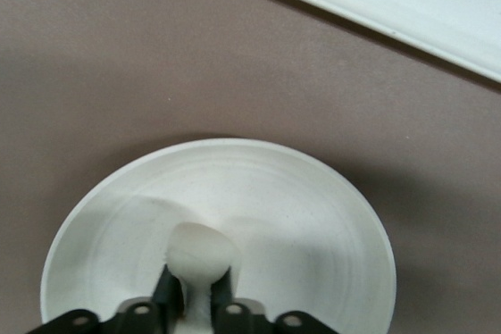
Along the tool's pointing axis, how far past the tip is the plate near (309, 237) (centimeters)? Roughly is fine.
3cm

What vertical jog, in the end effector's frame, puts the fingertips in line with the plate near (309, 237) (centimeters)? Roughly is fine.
up 2cm

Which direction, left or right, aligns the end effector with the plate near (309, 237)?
right

